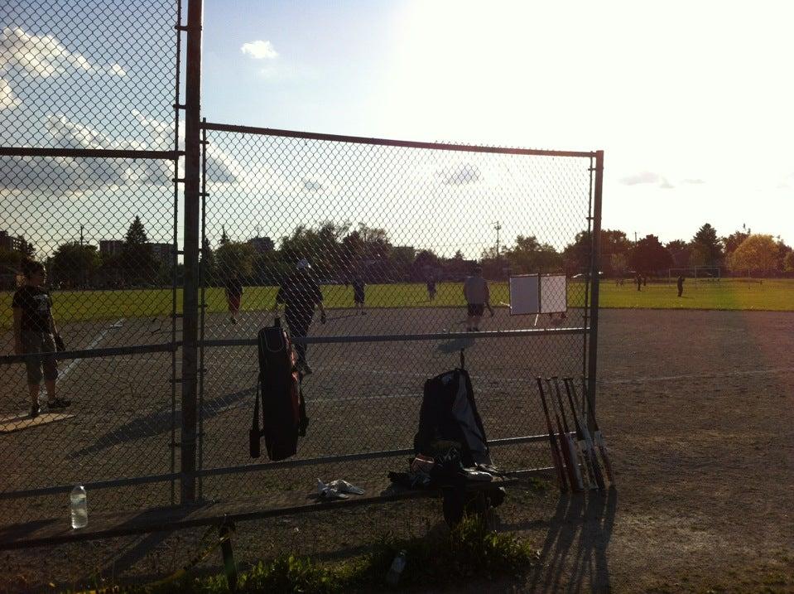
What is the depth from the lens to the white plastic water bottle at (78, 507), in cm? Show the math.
Edge pixels: (78, 484), (80, 529)
Real size across the view ≈ 29.1 cm
Apparent size = √((80 − 78)² + (529 − 484)²) = 45 px
Focal length ≈ 740 px
Distance = focal length × real size / apparent size = 740 × 29.1 / 45 = 478.5 cm
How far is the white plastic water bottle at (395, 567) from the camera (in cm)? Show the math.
Edge pixels: (404, 551), (390, 583)
Real size across the view ≈ 20.9 cm
Apparent size = √((404 − 390)² + (583 − 551)²) = 35 px
Distance = focal length × real size / apparent size = 740 × 20.9 / 35 = 441.9 cm
